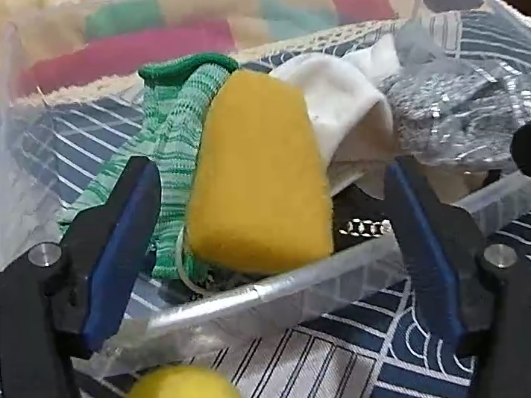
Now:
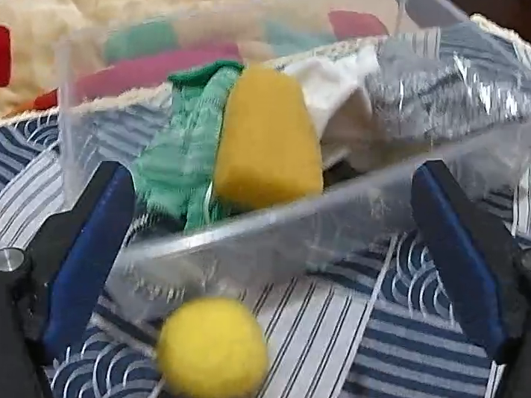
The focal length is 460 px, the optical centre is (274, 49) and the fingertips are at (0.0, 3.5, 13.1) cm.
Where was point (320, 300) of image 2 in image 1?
[318, 360]
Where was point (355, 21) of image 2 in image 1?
out of view
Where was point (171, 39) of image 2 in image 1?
[157, 15]
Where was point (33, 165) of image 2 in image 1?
out of view
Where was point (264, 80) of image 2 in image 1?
[257, 84]
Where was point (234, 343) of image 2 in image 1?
out of view
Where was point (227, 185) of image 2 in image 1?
[204, 221]
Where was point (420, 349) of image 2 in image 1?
out of view
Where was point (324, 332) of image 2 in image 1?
out of view
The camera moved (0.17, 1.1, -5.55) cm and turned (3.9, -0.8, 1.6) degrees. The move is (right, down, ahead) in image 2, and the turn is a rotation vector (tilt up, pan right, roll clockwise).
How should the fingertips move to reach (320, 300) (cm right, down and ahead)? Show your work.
Match in image 1: (318, 360)
Lens distortion: too large to triangulate
Depth by eye ≈ 20.4 cm
Right of the camera ≈ 2.3 cm
Down from the camera ≈ 12.5 cm
From the fingertips = (right, down, depth) - fingertips = (2.3, 12.5, 20.4) - (0.0, 3.5, 13.1) = (2.3, 9.0, 7.3) cm
Between the fingers? no
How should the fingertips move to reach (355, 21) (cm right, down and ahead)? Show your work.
Match in image 1: out of view, so can't triangulate
Depth by eye ≈ 34.7 cm
Right of the camera = (x - centre x) × depth / focal length = (355 - 274) × 34.7 / 460 = 6.1 cm
Down from the camera = (y - centre y) × depth / focal length = (21 - 49) × 34.7 / 460 = -2.1 cm
From the fingertips = (right, down, depth) - fingertips = (6.1, -2.1, 34.7) - (0.0, 3.5, 13.1) = (6.1, -5.6, 21.6) cm
Between the fingers? no
